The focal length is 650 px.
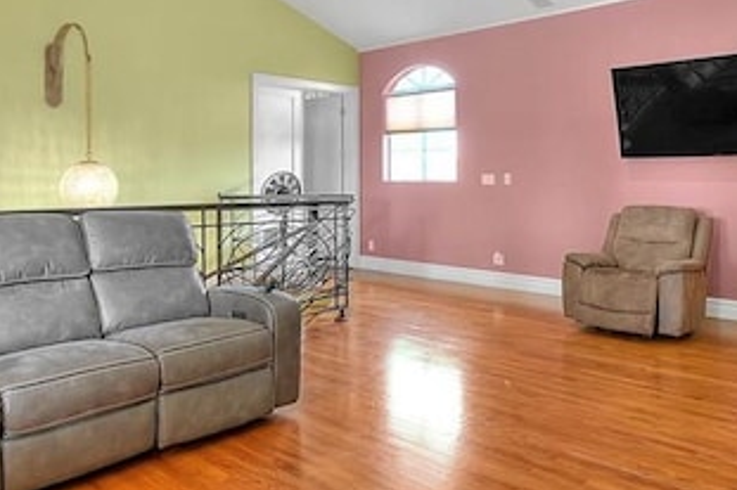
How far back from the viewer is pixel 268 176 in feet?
24.0

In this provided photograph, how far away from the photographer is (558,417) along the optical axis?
3335mm

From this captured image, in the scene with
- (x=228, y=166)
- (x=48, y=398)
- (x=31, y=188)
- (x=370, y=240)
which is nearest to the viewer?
(x=48, y=398)

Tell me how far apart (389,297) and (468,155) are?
6.16ft

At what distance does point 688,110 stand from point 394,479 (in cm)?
409

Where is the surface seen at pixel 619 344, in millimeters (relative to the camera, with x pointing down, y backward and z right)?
(687, -4697, 1803)

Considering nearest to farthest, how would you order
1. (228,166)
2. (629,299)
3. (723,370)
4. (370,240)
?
(723,370) → (629,299) → (228,166) → (370,240)

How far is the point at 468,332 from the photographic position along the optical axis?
5017 mm

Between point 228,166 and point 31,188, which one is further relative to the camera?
point 228,166

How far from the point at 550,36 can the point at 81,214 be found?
4.70 m

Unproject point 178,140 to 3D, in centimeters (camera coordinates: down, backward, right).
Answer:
(-108, -654, -190)

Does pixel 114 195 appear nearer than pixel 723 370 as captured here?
No

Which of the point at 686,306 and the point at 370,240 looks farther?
the point at 370,240

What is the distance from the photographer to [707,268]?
518 centimetres

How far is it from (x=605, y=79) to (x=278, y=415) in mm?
4286

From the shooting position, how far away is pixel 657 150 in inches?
214

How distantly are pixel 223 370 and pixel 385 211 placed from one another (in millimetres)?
5119

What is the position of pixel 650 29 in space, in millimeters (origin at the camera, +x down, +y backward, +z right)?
(-1912, -5447, 2501)

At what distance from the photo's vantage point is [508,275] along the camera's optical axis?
6837mm

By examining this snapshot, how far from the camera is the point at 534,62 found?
6.35 m

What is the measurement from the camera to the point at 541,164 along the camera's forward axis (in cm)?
640

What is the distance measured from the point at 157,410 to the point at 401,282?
4.48 metres

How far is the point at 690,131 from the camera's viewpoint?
5208 mm
